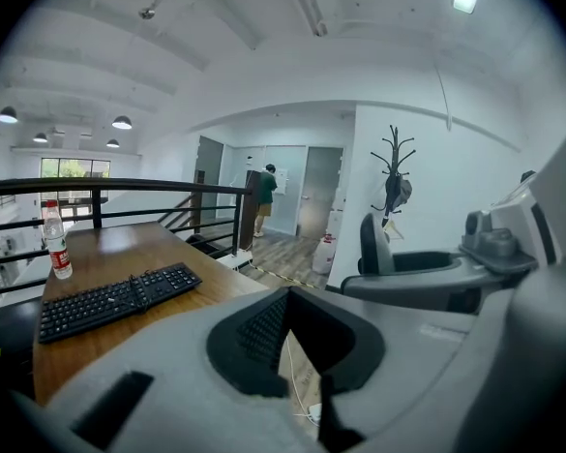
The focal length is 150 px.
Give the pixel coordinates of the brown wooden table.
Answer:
[215,280]

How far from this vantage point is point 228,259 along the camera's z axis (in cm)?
185.6

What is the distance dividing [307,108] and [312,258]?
2309 millimetres

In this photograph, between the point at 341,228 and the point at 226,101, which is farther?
the point at 226,101

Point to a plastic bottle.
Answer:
[56,241]

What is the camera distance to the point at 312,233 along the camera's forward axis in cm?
374.0

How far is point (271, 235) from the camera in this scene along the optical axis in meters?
3.624

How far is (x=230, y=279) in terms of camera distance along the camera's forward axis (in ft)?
1.461

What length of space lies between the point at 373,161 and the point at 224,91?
2633 millimetres

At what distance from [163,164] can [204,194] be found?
148.5 cm

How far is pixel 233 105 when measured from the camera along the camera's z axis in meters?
1.802

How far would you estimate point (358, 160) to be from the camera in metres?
1.278

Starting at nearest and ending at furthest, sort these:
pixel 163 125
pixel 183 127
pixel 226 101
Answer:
pixel 226 101, pixel 183 127, pixel 163 125

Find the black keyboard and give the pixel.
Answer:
(116, 299)

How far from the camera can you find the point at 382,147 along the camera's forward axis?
1151mm

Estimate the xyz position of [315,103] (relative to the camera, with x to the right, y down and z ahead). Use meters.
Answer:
(0.377, -1.425, 1.341)

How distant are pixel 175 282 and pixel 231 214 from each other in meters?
4.225

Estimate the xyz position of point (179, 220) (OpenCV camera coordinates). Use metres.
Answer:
(-1.932, -0.097, 2.406)

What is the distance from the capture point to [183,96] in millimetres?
2445
